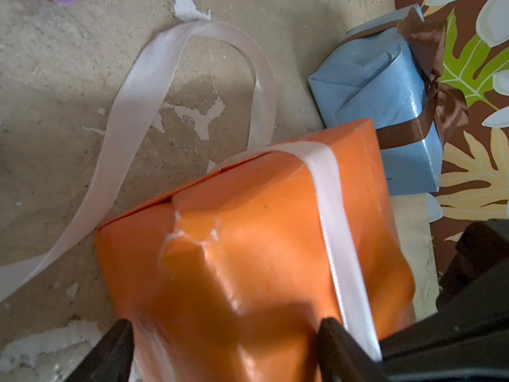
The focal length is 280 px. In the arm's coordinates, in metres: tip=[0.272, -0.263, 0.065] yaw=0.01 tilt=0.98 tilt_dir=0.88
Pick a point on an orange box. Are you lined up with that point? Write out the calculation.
Orange box: at (215, 263)
Where the gripper would land if it went straight down: (229, 335)
Gap right in the image ≈ -0.024 m
Gap up in the image ≈ 0.024 m
Image right, in the arm's axes = (cos(yaw), sin(yaw)) = (cos(0.01), sin(0.01)) = (1.000, 0.010)
Image up, in the arm's axes = (-sin(yaw), cos(yaw)) = (-0.010, 1.000)
Move = gap right × image right + gap up × image up = -0.024 × (1.000, 0.010) + 0.024 × (-0.010, 1.000) = (-0.024, 0.024) m
New position = tip + move = (0.272, -0.263) + (-0.024, 0.024) = (0.248, -0.239) m
Length of the move = √((-0.024)² + 0.024²) = 0.034 m
Lined up (within 0.02 m)? 0.034 ≥ 0.02, so no
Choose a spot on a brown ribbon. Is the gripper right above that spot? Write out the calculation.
Brown ribbon: at (448, 122)
Where the gripper would land if it went straight down: (229, 335)
Gap right in the image ≈ 0.276 m
Gap up in the image ≈ 0.138 m
Image right, in the arm's axes = (cos(yaw), sin(yaw)) = (cos(0.01), sin(0.01)) = (1.000, 0.010)
Image up, in the arm's axes = (-sin(yaw), cos(yaw)) = (-0.010, 1.000)
Move = gap right × image right + gap up × image up = 0.276 × (1.000, 0.010) + 0.138 × (-0.010, 1.000) = (0.275, 0.141) m
New position = tip + move = (0.272, -0.263) + (0.275, 0.141) = (0.547, -0.122) m
Length of the move = √(0.275² + 0.141²) = 0.309 m
Lined up (within 0.02 m)? 0.309 ≥ 0.02, so no
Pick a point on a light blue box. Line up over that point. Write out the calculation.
Light blue box: at (367, 82)
Where the gripper would land if it went straight down: (229, 335)
Gap right in the image ≈ 0.158 m
Gap up in the image ≈ 0.148 m
Image right, in the arm's axes = (cos(yaw), sin(yaw)) = (cos(0.01), sin(0.01)) = (1.000, 0.010)
Image up, in the arm's axes = (-sin(yaw), cos(yaw)) = (-0.010, 1.000)
Move = gap right × image right + gap up × image up = 0.158 × (1.000, 0.010) + 0.148 × (-0.010, 1.000) = (0.157, 0.150) m
New position = tip + move = (0.272, -0.263) + (0.157, 0.150) = (0.429, -0.113) m
Length of the move = √(0.157² + 0.150²) = 0.217 m
Lined up before moving (within 0.02 m)? 0.217 ≥ 0.02, so no
